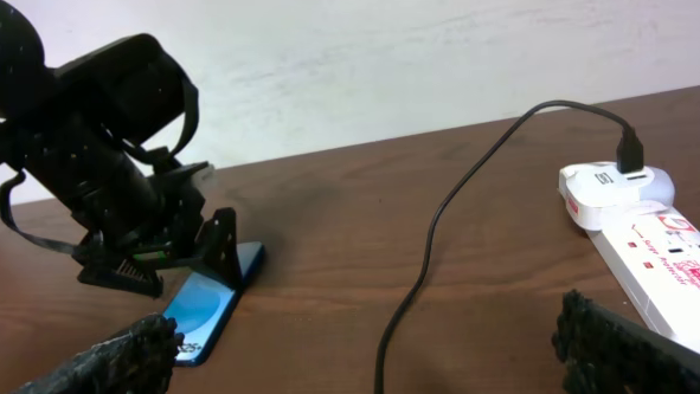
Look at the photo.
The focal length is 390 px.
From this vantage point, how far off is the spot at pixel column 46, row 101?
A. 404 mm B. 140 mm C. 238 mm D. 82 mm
C
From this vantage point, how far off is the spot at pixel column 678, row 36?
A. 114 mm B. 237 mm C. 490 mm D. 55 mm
C
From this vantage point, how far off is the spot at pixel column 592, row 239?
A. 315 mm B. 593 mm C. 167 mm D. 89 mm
A
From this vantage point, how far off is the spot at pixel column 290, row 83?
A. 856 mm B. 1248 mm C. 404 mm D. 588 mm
D
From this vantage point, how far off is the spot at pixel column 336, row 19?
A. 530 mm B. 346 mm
A
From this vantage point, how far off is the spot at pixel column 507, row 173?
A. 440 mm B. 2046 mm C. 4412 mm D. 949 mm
A
